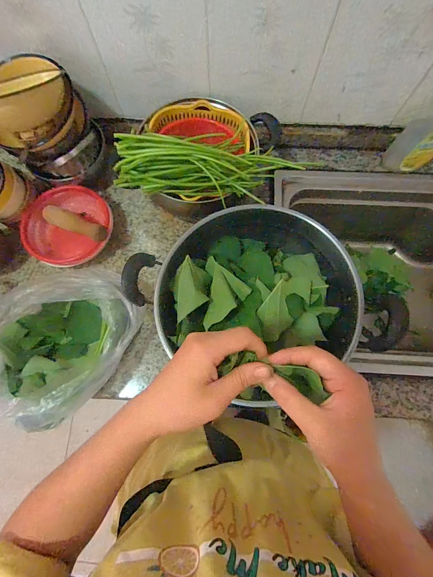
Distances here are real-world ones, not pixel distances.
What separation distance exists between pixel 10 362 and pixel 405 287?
3.245 ft

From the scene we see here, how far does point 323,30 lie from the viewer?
44.9 centimetres

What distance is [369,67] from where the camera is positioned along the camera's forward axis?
50.4cm

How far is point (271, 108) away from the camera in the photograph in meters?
0.574

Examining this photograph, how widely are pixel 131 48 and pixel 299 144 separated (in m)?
0.397

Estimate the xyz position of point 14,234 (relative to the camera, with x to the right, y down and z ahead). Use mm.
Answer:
(-436, -117, 583)

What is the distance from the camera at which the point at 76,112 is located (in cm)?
50.2

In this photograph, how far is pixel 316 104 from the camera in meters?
0.573

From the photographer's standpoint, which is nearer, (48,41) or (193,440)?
(193,440)

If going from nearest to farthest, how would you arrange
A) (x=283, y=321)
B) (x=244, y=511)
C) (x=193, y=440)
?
1. (x=244, y=511)
2. (x=193, y=440)
3. (x=283, y=321)

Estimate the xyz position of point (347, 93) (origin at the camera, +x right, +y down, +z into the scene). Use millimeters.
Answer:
(267, -398, 552)

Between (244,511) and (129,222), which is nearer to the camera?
(244,511)

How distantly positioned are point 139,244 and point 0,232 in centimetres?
28.6

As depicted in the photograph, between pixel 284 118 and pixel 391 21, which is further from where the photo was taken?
pixel 284 118

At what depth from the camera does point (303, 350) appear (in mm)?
227

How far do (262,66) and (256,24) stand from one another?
0.214 ft

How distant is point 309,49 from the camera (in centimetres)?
47.6

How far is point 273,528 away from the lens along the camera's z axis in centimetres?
23.8

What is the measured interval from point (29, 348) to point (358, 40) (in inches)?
32.00

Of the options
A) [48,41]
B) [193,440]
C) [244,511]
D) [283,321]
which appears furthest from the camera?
[48,41]

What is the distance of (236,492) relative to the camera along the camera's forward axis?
0.873 ft

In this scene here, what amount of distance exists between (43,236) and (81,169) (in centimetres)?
17.0

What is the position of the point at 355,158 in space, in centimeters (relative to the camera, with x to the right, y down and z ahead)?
(34.2, -31.9, 66.5)
